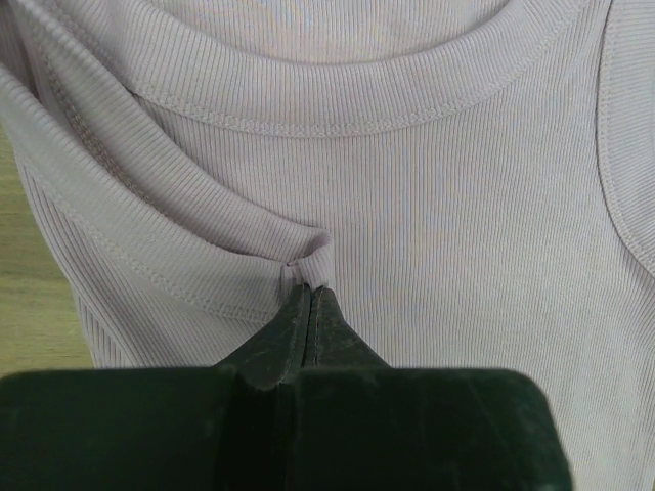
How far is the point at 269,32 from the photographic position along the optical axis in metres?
0.134

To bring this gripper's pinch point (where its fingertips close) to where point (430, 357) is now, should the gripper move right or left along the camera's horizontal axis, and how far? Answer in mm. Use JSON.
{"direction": "right", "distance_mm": 51}

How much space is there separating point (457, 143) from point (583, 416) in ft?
0.522

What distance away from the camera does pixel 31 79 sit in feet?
0.406

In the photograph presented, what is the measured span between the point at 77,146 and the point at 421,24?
0.123 metres

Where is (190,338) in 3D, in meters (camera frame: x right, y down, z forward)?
(-0.054, 0.034, 0.155)

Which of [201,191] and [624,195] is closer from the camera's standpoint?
[201,191]

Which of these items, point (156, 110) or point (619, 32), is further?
point (619, 32)

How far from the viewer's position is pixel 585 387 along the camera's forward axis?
0.658 ft

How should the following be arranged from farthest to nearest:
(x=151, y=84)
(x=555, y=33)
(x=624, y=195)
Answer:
(x=624, y=195)
(x=555, y=33)
(x=151, y=84)

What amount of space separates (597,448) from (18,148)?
0.291m

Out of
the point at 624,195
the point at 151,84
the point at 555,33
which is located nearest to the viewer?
the point at 151,84

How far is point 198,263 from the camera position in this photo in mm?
144

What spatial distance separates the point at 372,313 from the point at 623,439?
0.168 metres

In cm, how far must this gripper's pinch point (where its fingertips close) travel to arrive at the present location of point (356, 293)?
2.2

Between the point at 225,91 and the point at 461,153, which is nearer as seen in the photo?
the point at 225,91

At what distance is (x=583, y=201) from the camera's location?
175 millimetres

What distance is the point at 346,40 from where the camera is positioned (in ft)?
0.458

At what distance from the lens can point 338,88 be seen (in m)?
0.142

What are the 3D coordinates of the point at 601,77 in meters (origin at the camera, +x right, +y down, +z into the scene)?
(0.111, -0.072, 0.163)

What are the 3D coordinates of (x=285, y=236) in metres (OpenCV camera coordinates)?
(-0.017, -0.005, 0.151)

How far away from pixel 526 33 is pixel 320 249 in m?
0.114

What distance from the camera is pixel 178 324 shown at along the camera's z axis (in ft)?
0.500

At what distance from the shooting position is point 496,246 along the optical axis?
17.1cm

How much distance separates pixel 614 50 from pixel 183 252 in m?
0.187

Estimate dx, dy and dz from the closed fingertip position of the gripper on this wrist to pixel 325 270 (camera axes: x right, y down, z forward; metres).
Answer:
(0.004, -0.009, 0.005)

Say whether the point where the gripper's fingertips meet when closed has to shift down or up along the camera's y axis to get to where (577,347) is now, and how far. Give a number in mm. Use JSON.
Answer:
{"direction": "down", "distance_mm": 31}
